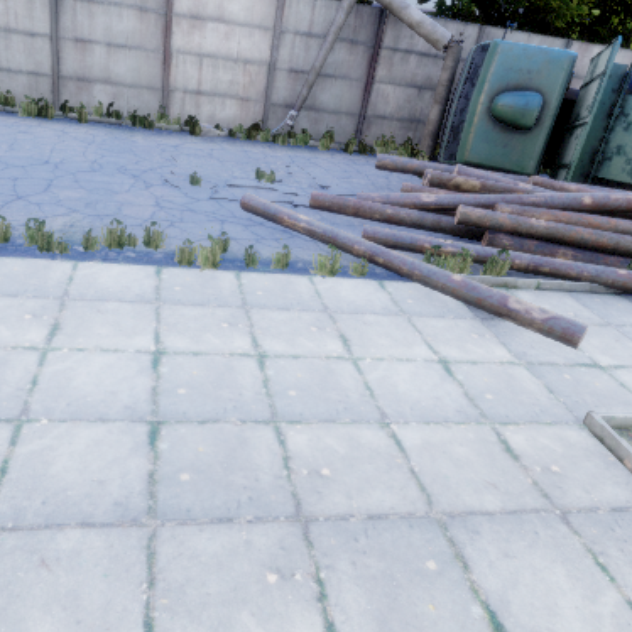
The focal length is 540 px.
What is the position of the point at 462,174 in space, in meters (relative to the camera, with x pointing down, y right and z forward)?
(-2.71, 2.73, 10.63)

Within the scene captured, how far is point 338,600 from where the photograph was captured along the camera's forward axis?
128 inches

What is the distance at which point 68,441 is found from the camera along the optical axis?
12.6 feet

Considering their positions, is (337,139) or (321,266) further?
(337,139)

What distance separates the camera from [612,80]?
14046mm

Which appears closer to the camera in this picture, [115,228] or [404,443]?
[404,443]

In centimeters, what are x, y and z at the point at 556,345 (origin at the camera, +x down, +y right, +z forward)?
(35, 286, 686)

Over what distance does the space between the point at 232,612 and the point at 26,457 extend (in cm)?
182

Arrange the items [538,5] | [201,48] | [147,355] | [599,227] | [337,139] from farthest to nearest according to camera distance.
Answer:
[538,5] → [337,139] → [201,48] → [599,227] → [147,355]

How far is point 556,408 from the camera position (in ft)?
18.4

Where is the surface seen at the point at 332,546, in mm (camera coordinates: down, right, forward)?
(1496, 86, 3569)

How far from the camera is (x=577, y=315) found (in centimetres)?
783

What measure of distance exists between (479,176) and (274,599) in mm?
9224

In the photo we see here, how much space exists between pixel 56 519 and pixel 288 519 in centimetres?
149

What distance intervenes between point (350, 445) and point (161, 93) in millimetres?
13315

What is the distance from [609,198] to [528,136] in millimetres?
3889

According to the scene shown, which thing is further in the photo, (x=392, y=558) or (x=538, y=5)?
(x=538, y=5)

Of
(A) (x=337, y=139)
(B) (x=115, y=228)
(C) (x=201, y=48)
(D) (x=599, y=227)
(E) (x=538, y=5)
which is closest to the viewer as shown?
(B) (x=115, y=228)

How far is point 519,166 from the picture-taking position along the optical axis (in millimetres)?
13126

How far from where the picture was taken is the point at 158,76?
47.3ft

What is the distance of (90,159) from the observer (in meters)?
10.5

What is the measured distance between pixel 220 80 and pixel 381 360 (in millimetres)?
12033

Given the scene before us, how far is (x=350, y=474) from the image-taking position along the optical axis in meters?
4.19
